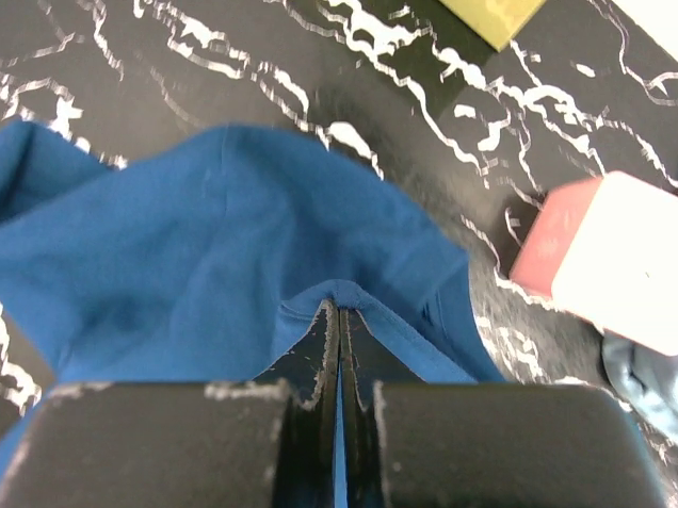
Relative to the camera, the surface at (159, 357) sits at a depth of 21.3 cm.
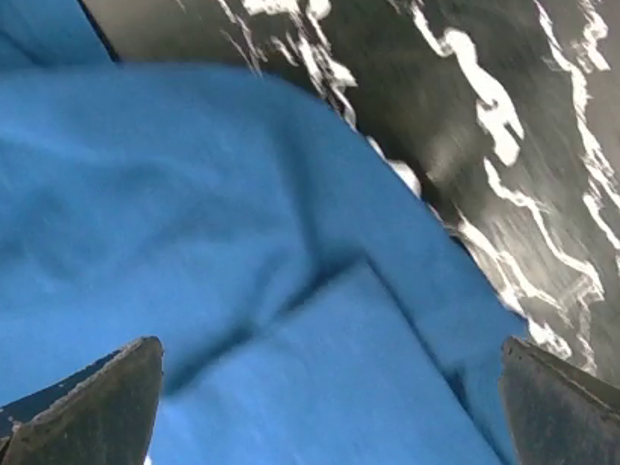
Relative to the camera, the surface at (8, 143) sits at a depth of 24.5 cm.
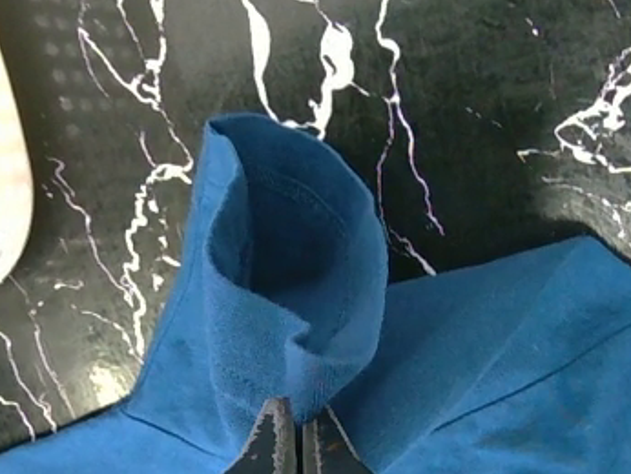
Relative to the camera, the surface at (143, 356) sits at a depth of 28.8 cm.
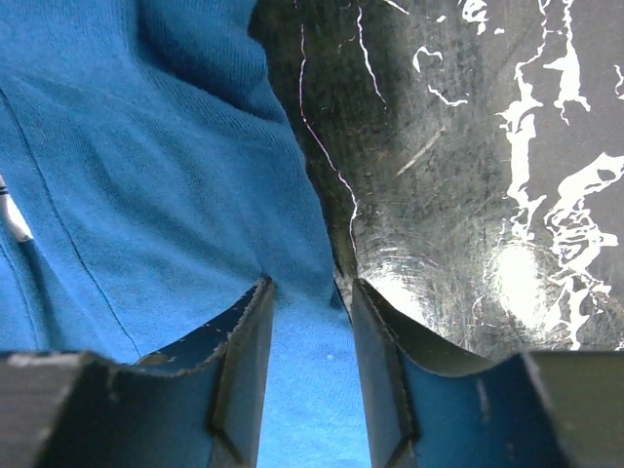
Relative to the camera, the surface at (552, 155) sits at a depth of 12.9 cm.
